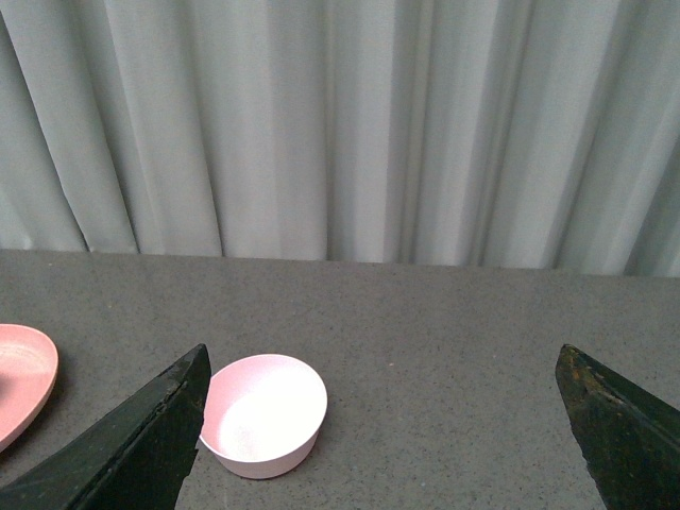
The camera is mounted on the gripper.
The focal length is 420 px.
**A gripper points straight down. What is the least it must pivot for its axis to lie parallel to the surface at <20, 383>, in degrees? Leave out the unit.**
81

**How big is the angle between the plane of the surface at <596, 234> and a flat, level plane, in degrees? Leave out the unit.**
90

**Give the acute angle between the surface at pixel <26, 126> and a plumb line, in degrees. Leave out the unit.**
3

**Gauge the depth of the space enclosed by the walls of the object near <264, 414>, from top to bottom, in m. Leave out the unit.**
0.043

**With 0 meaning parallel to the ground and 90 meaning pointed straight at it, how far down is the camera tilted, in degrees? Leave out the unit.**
31

